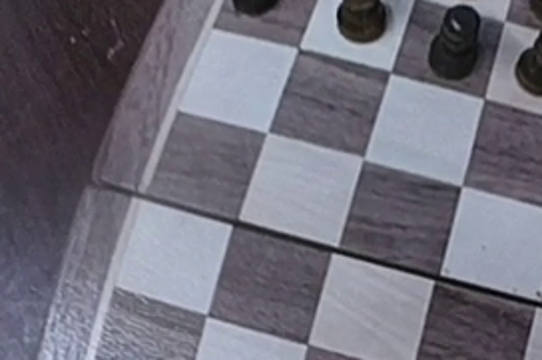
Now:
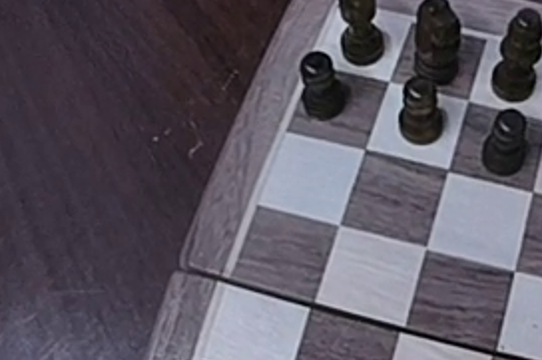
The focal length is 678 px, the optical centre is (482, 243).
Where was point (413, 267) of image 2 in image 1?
[349, 180]
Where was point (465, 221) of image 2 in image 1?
[408, 130]
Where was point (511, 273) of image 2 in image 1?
[457, 188]
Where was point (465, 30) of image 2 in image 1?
out of view
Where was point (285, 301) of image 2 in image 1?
[206, 218]
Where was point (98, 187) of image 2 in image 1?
[10, 95]
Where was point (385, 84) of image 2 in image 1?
out of view
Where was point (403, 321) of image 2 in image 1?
[336, 240]
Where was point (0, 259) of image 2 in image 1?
out of view
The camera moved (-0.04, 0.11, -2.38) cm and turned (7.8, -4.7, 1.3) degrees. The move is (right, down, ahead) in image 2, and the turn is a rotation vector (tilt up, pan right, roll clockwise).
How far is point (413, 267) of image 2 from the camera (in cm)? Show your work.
In image 1: (349, 180)
Lens distortion: small
With the camera's turn undone = (349, 180) rotated by (-7.8, 4.7, -1.3) degrees = (406, 275)
Shift in y = 275 − 267 = 8 px, too small to triangulate
Estimated depth ≈ 22.4 cm
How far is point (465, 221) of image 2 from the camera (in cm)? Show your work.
In image 1: (408, 130)
Lens distortion: small
With the camera's turn undone = (408, 130) rotated by (-7.8, 4.7, -1.3) degrees = (463, 225)
Shift in y = 225 − 221 = 4 px, too small to triangulate
Estimated depth ≈ 23.1 cm
